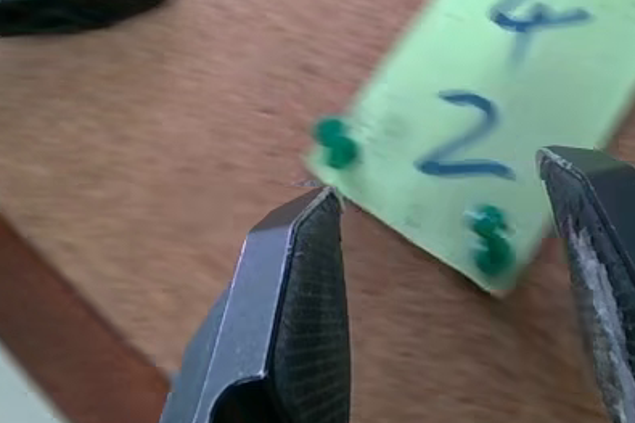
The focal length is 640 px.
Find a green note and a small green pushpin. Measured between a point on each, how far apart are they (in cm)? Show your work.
Green note: pixel (542, 36), depth: about 14.9 cm
Small green pushpin: pixel (328, 132), depth: about 14.0 cm
Difference across the image: about 5.5 cm
Depth difference = 14.9 - 14.0 = 0.9 cm
Distance = sqrt(difference across the image^2 + depth difference^2) = sqrt(5.5^2 + 0.9^2) = 5.6 cm
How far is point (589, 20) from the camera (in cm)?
14.9
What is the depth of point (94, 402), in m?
0.131
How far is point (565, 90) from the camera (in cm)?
14.2
